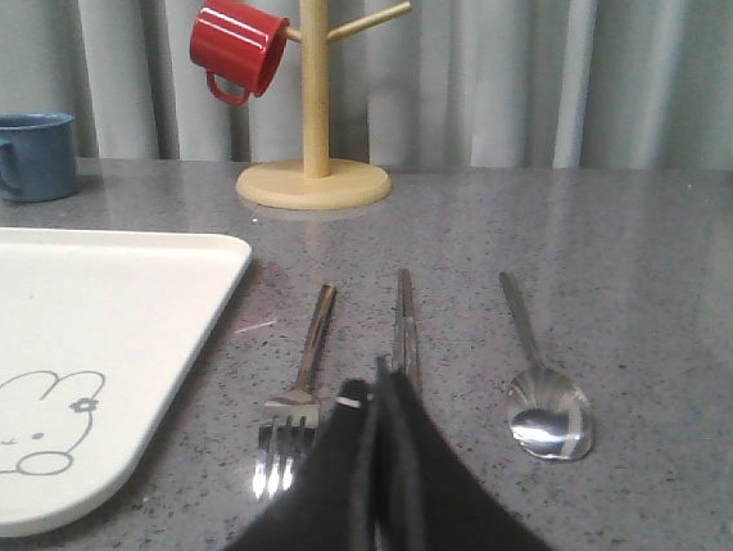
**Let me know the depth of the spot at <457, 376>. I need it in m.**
0.309 metres.

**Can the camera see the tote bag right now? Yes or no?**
No.

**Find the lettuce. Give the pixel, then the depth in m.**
I can't find the lettuce in this picture.

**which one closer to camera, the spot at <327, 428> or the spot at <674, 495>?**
The spot at <327, 428>.

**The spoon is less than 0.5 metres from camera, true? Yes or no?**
Yes.

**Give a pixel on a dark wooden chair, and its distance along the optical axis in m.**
I can't find the dark wooden chair in this picture.

